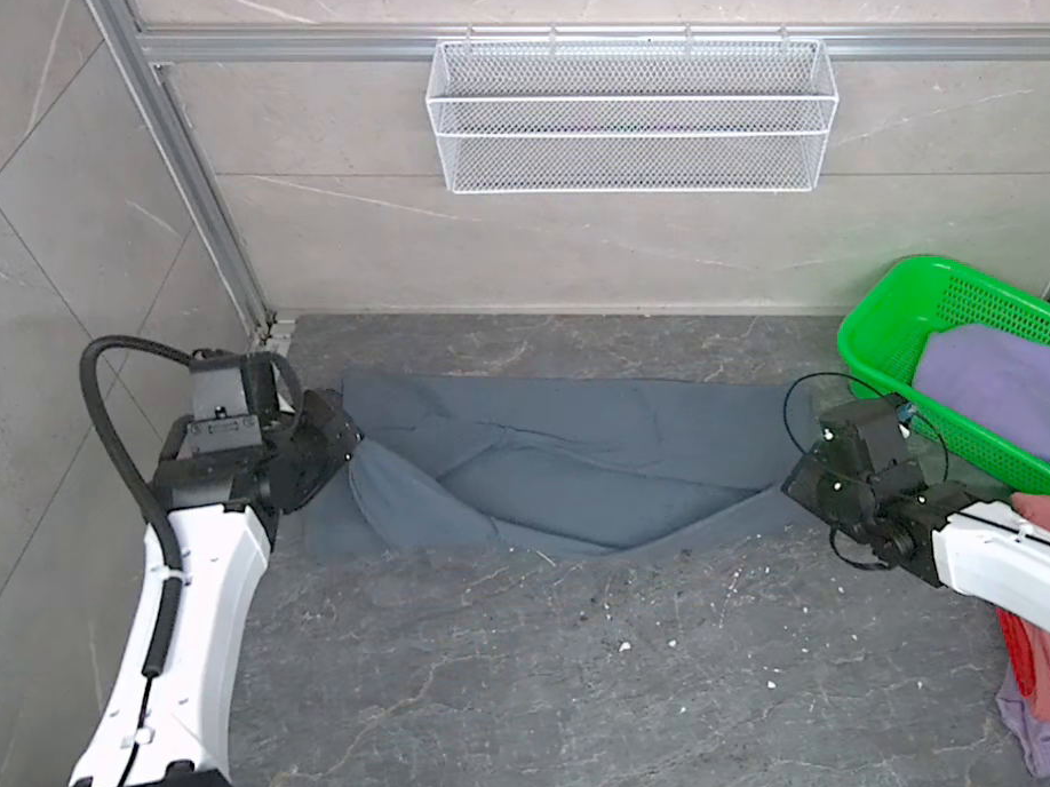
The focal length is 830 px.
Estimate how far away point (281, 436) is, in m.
0.675
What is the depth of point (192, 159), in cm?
103.5
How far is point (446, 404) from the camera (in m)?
1.118
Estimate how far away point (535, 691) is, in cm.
88.1
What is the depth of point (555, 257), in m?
1.183
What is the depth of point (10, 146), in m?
0.771
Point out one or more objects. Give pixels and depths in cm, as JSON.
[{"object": "white wire mesh shelf", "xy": [494, 129], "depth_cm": 95.2}, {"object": "purple t shirt in basket", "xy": [1012, 392], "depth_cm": 110.7}]
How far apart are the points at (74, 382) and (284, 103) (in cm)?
54.9
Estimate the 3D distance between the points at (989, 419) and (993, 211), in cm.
28.6
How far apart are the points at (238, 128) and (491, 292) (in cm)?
39.4
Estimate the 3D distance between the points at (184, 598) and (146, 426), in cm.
60.8
